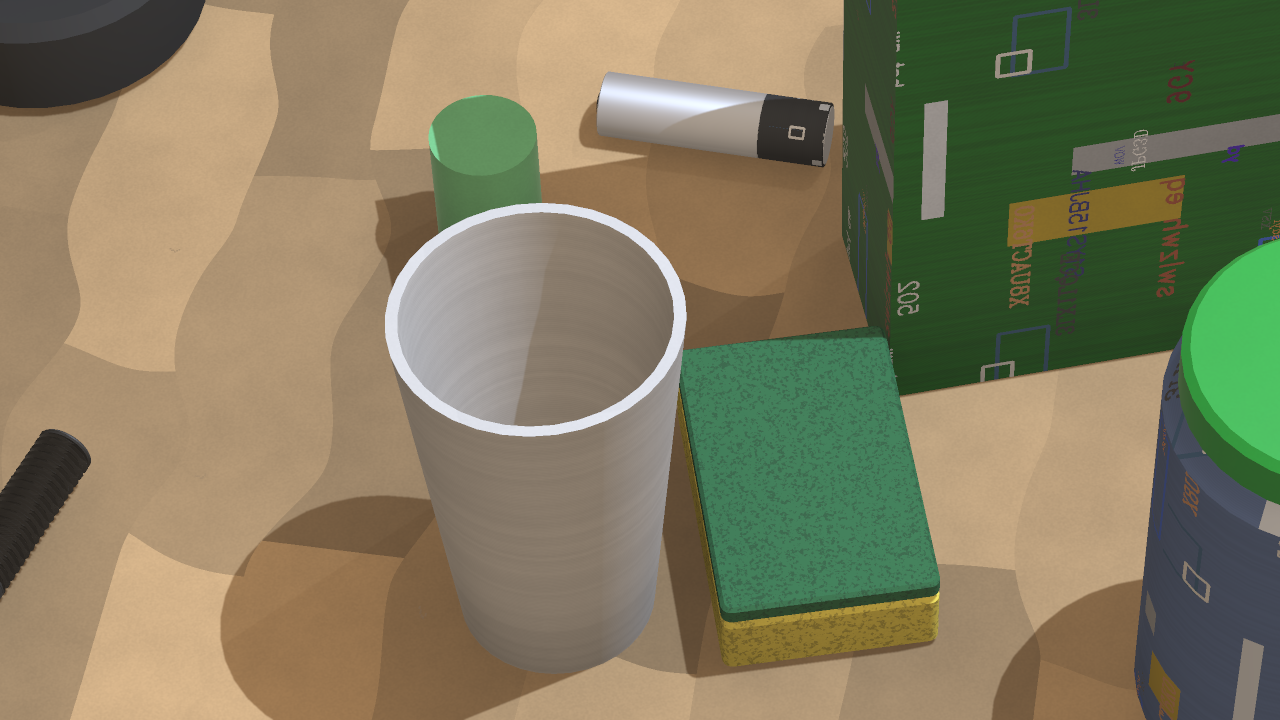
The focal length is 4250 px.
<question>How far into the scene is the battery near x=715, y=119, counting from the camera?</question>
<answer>118.9 centimeters</answer>
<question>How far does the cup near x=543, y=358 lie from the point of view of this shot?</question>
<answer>107.7 centimeters</answer>
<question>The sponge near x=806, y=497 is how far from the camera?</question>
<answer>109.2 centimeters</answer>
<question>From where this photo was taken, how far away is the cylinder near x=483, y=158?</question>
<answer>114.8 centimeters</answer>
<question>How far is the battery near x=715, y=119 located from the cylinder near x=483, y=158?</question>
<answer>7.7 centimeters</answer>
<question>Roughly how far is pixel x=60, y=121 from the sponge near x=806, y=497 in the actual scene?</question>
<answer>26.5 centimeters</answer>
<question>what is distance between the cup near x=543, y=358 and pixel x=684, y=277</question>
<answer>10.6 centimeters</answer>
